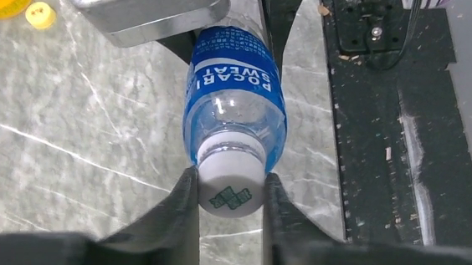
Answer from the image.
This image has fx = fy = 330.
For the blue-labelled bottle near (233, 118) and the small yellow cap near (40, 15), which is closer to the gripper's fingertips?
blue-labelled bottle
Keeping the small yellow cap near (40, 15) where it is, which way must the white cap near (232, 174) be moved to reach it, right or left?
left
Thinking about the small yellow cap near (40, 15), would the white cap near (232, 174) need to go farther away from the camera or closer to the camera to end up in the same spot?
farther
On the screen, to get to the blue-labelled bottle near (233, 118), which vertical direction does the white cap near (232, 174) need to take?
up
